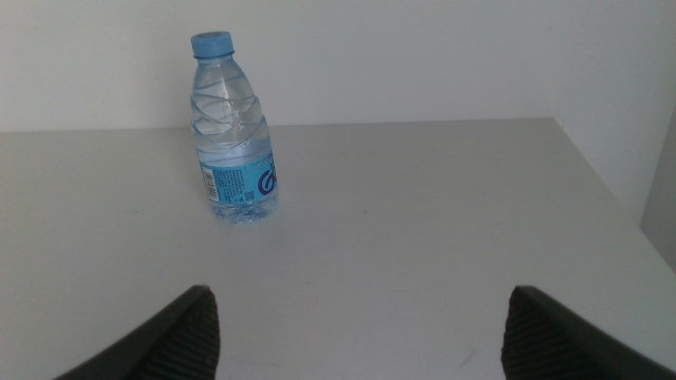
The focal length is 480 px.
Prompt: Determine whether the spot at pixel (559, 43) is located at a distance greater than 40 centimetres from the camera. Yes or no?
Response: Yes.

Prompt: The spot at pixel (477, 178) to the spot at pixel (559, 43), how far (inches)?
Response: 8.2 inches.

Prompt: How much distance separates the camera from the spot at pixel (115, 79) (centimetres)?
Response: 63.7 centimetres.

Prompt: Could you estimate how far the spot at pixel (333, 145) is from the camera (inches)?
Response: 23.7 inches.

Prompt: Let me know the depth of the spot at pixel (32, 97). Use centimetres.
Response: 66.1 centimetres.

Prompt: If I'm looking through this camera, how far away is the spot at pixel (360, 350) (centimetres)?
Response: 30.1 centimetres.

